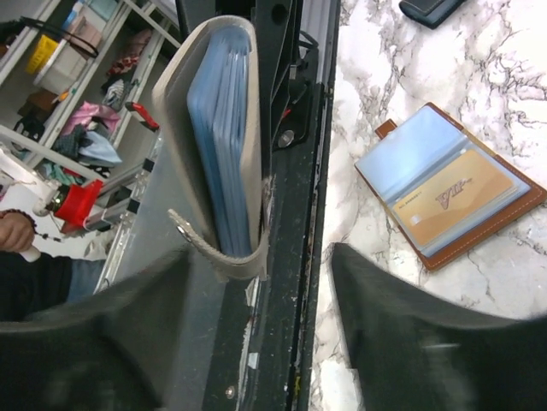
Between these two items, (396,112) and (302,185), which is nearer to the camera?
(396,112)

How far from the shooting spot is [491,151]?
288 mm

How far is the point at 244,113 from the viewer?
113mm

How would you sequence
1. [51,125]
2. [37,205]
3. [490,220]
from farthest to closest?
[51,125], [37,205], [490,220]

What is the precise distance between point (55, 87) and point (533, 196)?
244.3 centimetres

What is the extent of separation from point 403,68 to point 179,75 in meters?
0.379

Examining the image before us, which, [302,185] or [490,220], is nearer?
[490,220]

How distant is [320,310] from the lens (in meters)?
0.342

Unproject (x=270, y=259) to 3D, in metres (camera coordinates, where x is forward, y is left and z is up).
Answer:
(0.422, 0.007, -0.064)

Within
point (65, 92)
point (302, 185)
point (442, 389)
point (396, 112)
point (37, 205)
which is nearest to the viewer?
point (442, 389)

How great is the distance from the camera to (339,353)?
1.010ft

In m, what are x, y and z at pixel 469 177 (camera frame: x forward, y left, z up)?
(0.283, -0.165, 0.026)

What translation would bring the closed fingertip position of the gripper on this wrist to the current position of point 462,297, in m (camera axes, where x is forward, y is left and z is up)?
(0.110, -0.151, -0.050)

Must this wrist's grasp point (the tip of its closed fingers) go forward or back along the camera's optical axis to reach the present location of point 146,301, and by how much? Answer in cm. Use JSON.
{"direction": "back", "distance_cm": 4.5}

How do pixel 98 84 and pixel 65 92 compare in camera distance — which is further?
pixel 98 84

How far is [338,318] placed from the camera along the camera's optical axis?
32.4 cm

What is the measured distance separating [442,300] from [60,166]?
2.221 meters

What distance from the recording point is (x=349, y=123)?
1.419 feet

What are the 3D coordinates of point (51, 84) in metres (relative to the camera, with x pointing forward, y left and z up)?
(1.988, 1.349, 0.742)

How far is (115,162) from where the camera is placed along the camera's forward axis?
198.3cm

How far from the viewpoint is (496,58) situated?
1.077ft

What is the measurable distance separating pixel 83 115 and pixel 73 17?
659 mm

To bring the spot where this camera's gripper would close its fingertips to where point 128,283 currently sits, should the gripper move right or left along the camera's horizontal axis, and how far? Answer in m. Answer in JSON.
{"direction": "left", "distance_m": 0.038}

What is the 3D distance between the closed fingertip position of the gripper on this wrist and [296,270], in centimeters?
24.7

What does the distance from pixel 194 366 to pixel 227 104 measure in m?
0.403

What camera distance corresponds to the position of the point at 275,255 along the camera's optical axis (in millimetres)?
419

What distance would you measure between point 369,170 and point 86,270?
3.016 ft
